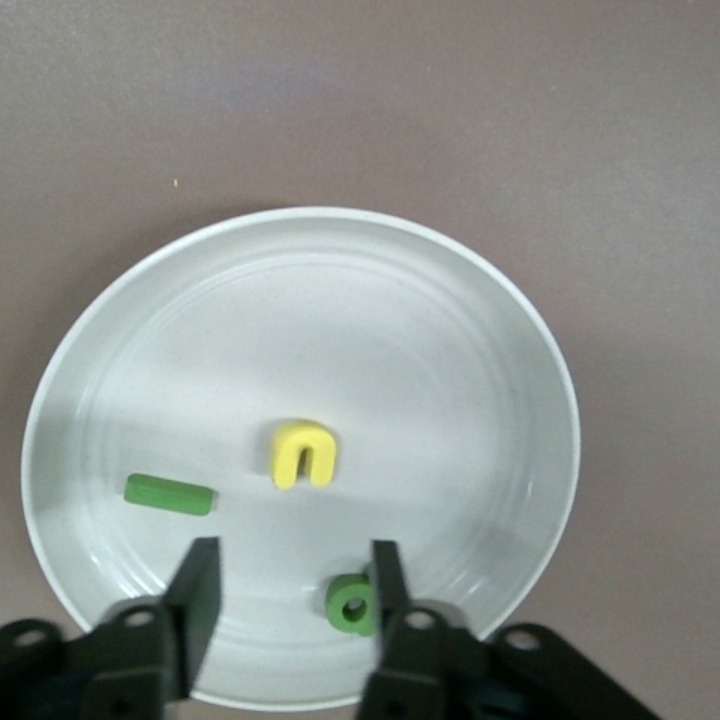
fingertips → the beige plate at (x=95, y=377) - 94 millimetres
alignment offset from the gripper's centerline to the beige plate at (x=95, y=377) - 70 millimetres to the left; 51 millimetres up
